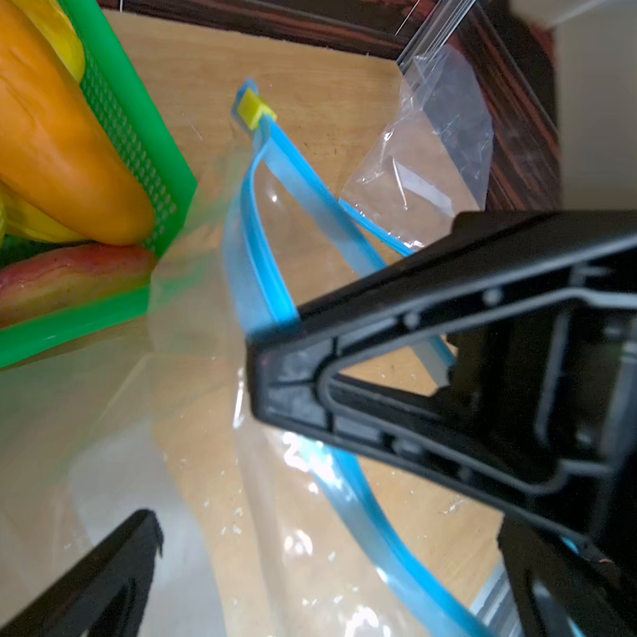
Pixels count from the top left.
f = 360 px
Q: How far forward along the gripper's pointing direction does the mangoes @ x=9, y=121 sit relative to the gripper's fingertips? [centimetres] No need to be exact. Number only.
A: 15
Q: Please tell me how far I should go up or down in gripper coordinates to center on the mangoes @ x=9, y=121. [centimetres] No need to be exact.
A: 9 up
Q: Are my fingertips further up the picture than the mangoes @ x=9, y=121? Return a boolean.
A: False
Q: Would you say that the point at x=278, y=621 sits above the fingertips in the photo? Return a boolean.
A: False
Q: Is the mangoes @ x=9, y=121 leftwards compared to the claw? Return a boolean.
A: True
